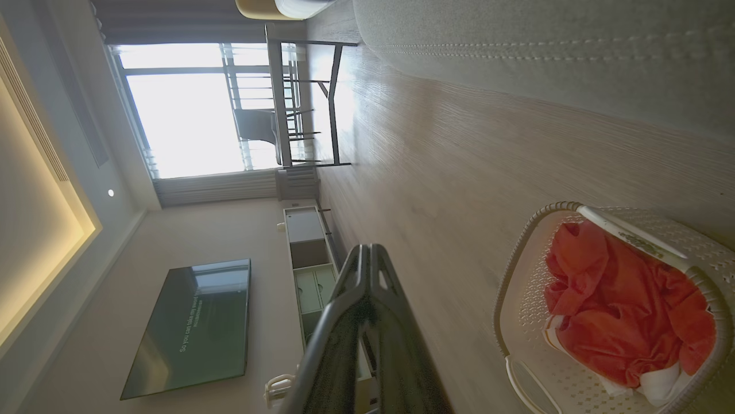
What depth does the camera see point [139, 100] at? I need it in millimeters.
3234 millimeters

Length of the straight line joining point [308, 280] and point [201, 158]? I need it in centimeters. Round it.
256 centimeters

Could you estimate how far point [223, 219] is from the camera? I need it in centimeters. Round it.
345 centimeters

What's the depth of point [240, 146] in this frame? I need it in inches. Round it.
146 inches

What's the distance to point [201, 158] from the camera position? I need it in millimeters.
3649 millimeters

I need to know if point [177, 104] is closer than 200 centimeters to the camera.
no

